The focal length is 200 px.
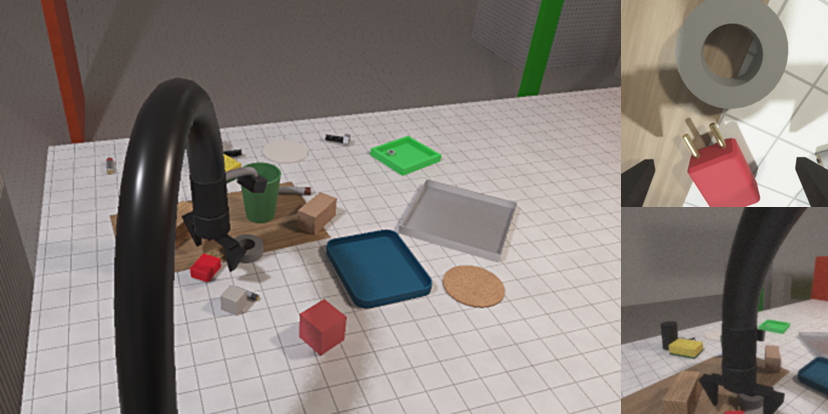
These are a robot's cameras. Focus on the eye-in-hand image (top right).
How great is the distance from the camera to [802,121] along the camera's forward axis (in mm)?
140

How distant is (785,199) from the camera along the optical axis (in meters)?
0.165

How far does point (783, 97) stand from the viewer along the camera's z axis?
13.3 centimetres

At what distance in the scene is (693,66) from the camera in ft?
0.343

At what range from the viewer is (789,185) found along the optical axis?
160 millimetres

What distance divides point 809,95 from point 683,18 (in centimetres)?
9.2

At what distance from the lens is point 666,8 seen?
11.1 cm

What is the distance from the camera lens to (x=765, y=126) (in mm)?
140

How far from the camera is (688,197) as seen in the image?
0.533ft

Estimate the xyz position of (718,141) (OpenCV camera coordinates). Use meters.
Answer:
(-0.003, 0.024, 0.128)

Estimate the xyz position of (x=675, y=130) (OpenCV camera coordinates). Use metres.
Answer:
(-0.034, 0.019, 0.140)

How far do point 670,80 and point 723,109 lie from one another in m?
0.039

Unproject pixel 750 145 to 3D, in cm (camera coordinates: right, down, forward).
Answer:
(1.9, 3.0, 14.6)

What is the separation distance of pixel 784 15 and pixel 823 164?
10.2 centimetres

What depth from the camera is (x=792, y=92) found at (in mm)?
132
